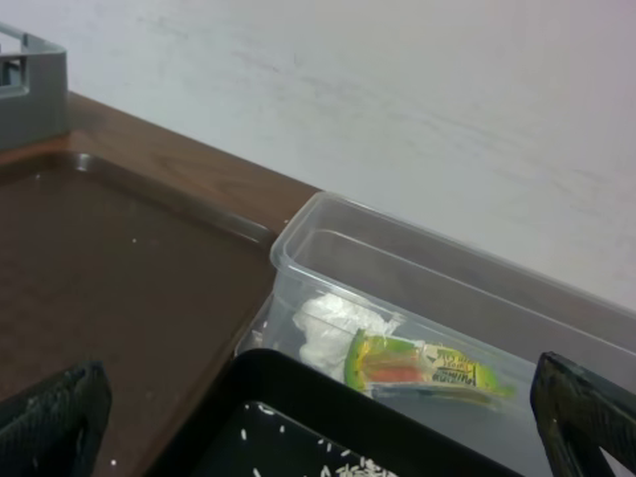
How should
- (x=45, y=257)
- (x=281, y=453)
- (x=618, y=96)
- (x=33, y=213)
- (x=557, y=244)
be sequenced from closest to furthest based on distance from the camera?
(x=281, y=453) → (x=45, y=257) → (x=33, y=213) → (x=618, y=96) → (x=557, y=244)

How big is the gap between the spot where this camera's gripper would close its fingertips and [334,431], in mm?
203

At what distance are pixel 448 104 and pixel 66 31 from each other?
566mm

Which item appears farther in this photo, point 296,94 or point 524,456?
point 296,94

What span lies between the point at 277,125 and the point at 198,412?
0.447m

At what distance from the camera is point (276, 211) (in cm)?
53.1

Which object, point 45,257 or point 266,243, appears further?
point 266,243

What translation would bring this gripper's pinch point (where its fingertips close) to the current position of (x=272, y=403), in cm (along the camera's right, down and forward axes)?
(-2.9, 7.5, 18.9)

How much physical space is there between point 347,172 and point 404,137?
93 mm

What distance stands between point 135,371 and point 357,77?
0.437m

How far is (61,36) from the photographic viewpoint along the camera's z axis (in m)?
0.637

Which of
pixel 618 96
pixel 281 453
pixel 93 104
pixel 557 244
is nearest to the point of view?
pixel 281 453

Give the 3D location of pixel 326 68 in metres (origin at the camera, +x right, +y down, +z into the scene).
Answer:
(0.011, -0.222, 0.558)

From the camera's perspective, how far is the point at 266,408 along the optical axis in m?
0.283

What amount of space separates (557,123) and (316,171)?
31.1 centimetres

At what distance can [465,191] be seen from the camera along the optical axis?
1.890 feet

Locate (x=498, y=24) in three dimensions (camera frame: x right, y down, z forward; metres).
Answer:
(0.207, -0.244, 0.489)

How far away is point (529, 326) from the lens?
14.26 inches

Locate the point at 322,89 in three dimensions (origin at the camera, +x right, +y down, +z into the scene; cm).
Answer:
(0.6, -19.8, 57.1)

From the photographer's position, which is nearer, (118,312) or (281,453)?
(281,453)

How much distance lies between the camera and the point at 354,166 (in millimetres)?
603

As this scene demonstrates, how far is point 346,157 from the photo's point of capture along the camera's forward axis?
60.0 cm

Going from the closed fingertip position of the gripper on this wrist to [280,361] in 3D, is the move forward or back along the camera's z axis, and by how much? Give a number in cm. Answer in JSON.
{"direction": "forward", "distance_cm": 17.9}

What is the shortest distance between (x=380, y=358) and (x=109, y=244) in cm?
25.3

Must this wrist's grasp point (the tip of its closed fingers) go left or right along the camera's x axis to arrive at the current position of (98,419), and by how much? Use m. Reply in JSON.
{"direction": "left", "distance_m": 0.046}

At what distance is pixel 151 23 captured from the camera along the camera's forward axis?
59.4 cm

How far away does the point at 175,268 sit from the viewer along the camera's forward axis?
0.377 metres
